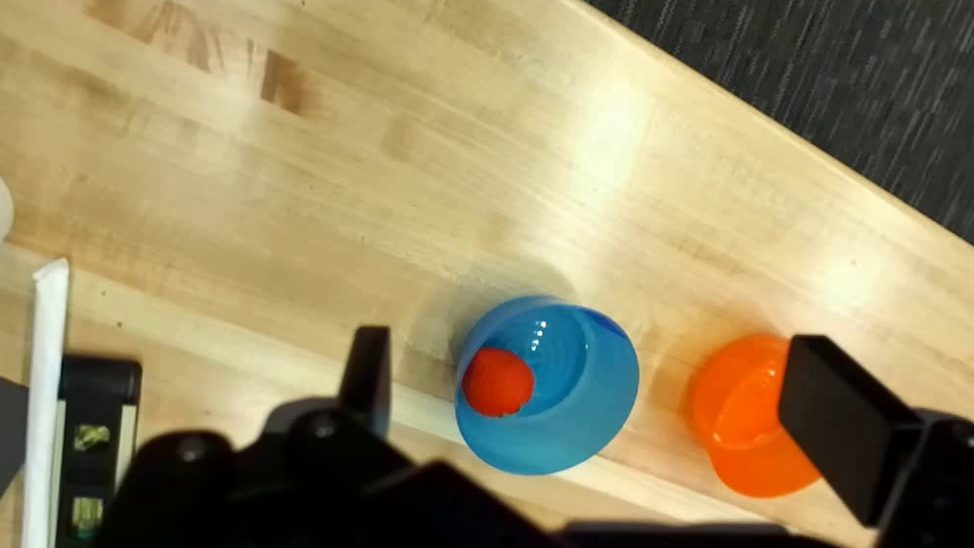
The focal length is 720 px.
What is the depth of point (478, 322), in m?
0.46
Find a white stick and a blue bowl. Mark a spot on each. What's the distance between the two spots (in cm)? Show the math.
White stick: at (51, 279), depth ≈ 38.9 cm
Blue bowl: at (563, 338), depth ≈ 48.3 cm
Difference in the image plane ≈ 29.4 cm
Depth difference = 48.3 - 38.9 = 9.4 cm
Total distance = √(difference in the image plane² + depth difference²) = √(29.4² + 9.4²) = 30.9 cm
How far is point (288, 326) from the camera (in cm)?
43.9
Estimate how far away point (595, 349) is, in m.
0.48
